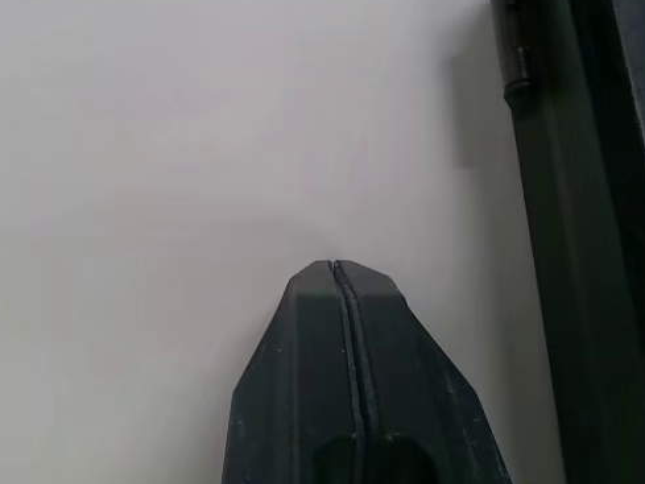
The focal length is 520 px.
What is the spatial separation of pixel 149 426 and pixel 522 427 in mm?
65

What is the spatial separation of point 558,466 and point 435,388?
0.124 ft

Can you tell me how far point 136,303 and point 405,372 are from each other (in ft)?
0.186

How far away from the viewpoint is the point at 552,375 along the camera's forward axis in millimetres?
93

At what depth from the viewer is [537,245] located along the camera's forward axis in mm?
98

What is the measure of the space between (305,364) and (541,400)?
0.160 feet

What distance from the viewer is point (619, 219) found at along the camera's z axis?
7.4cm

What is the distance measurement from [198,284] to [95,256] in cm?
2.2

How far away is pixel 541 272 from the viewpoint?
3.80 inches

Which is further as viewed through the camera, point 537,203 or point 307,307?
point 537,203

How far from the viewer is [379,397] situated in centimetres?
6.2

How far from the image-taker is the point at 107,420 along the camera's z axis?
0.301 ft

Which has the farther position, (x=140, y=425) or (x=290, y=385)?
(x=140, y=425)

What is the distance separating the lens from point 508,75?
9.6 centimetres

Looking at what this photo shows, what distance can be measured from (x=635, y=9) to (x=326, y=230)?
0.061m

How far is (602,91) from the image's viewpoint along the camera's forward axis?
80mm

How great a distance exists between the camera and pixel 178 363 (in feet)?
0.313

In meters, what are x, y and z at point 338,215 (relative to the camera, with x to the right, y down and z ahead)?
(0.003, -0.005, 0.102)

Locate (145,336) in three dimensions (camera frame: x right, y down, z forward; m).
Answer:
(-0.034, 0.018, 0.097)

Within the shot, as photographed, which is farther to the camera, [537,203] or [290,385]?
[537,203]

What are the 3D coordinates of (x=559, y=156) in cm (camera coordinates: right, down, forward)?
(3.9, -1.4, 8.8)
